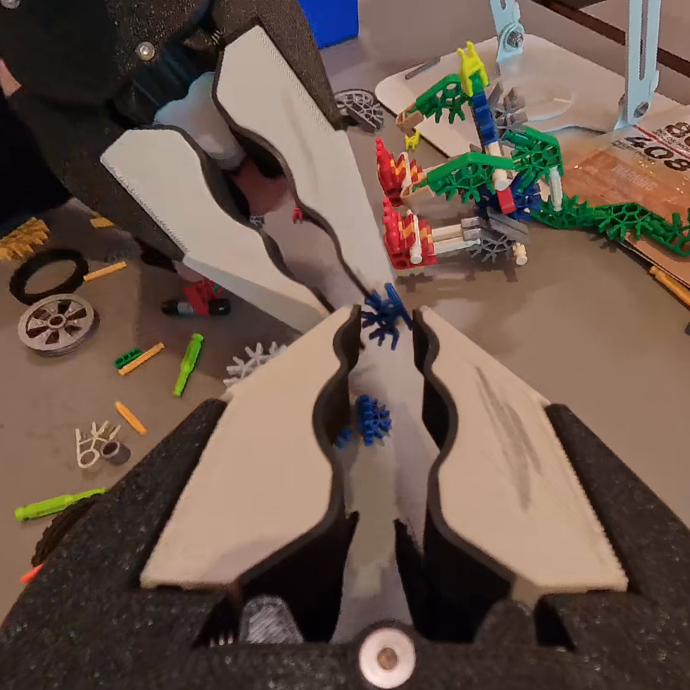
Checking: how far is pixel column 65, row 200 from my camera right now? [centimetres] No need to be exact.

34 cm

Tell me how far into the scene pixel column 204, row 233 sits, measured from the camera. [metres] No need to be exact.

0.16 m

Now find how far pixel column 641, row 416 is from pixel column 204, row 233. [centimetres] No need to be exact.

19 cm

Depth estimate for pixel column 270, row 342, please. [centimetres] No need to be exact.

26 cm

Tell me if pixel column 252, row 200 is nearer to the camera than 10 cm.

No

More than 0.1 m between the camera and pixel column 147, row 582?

No

